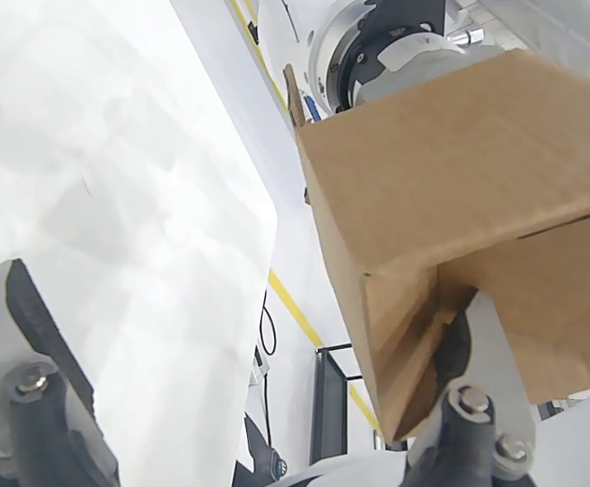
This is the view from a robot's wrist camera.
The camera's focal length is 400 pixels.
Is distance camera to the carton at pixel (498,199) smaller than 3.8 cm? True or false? False
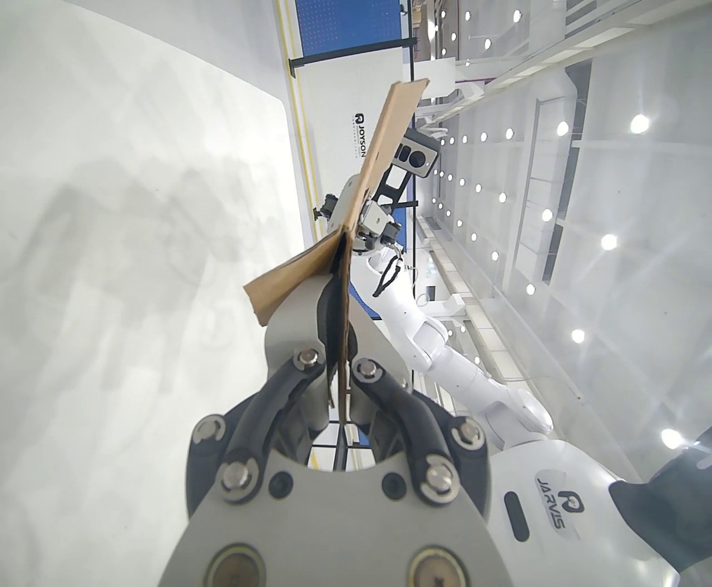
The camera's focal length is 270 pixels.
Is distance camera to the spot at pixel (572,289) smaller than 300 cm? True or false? False
